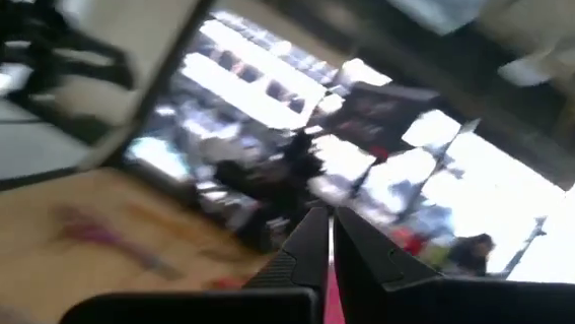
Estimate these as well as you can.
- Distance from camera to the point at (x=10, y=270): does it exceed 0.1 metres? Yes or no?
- yes
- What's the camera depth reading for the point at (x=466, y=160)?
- 2.7 metres
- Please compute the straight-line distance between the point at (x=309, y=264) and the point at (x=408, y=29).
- 3.0 metres
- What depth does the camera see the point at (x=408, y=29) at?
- 2.6 metres
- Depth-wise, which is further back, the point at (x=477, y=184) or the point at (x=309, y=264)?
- the point at (x=477, y=184)
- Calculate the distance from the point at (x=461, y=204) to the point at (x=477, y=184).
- 0.2 metres
